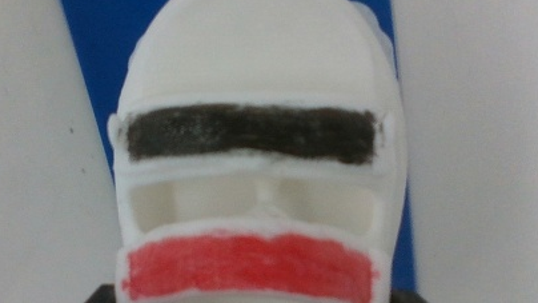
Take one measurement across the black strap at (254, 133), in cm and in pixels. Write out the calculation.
Physical size ~ 4.0 cm
Edge pixels: (128, 131), (374, 135)
Apparent size = sqrt((374 - 128)**2 + (135 - 131)**2) = 246 px
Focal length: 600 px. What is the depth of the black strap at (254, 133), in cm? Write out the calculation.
Distance from the camera = focal length * physical size / apparent size = 600 * 4.0 / 246 = 9.8 cm
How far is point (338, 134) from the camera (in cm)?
9.5
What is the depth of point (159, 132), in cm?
9.9
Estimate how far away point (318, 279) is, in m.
0.091
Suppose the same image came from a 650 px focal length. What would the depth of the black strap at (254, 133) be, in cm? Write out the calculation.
Distance from the camera = focal length * physical size / apparent size = 650 * 4.0 / 246 = 10.6 cm
